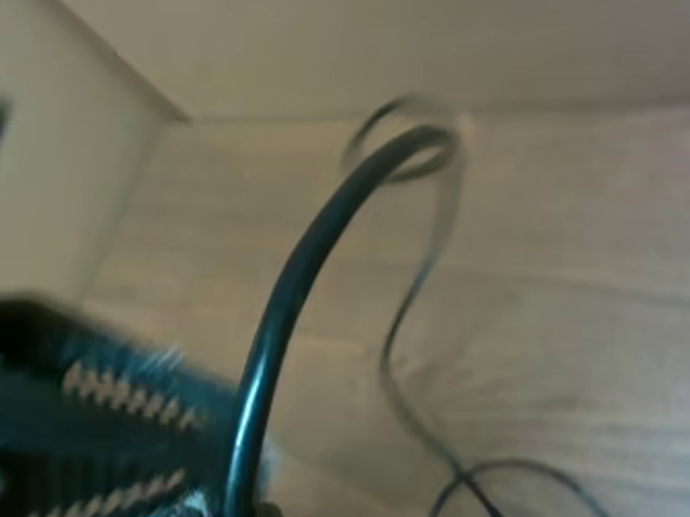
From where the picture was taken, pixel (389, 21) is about 60.6 cm away.
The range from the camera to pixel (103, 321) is 85.9 cm.
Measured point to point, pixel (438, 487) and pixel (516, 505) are 6.1 cm apart.
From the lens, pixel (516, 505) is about 50.0 cm away.
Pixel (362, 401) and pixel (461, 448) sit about 10.1 cm from each other.
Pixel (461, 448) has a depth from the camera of 53.9 cm.
